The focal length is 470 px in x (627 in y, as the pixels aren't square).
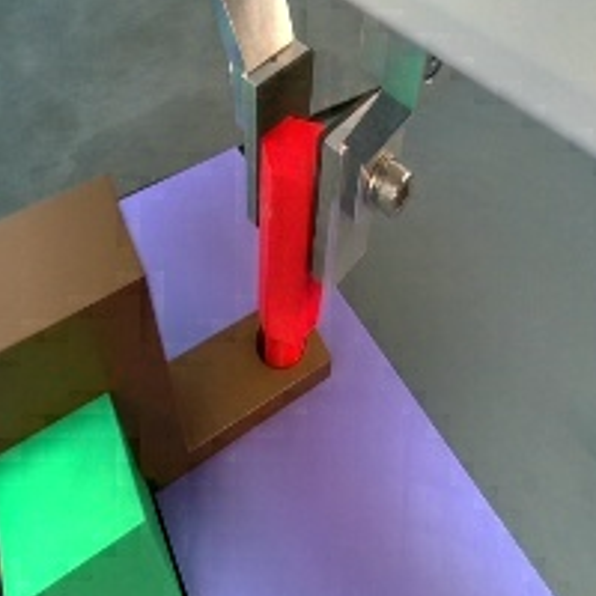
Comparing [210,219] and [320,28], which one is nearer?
[210,219]

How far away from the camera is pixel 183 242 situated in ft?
0.756

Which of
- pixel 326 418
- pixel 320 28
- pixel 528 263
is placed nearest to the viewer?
pixel 326 418

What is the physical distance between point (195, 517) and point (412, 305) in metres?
0.171

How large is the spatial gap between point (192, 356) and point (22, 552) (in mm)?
90

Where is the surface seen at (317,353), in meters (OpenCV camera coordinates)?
(0.007, 0.016, 0.183)

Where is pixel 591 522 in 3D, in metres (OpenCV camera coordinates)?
(0.132, 0.076, 0.212)

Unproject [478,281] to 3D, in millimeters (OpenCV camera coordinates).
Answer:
(111, -7, 293)

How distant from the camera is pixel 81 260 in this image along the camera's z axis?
108 mm

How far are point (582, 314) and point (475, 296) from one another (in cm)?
6.0

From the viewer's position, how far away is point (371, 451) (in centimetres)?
17.0

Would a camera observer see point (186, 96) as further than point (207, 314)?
Yes

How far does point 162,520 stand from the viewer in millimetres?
155

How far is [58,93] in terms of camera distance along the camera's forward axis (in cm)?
31.0

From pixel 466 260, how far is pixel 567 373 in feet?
0.254

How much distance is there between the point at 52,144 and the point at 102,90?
4.4 cm

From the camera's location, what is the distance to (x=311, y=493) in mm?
162

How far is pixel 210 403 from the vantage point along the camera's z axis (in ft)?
0.557

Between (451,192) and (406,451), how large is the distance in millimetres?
208

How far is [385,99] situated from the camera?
4.42 inches

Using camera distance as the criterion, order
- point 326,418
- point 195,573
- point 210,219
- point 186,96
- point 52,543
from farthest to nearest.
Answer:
point 186,96 → point 210,219 → point 326,418 → point 195,573 → point 52,543

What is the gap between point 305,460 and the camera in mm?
168

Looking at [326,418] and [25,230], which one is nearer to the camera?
[25,230]
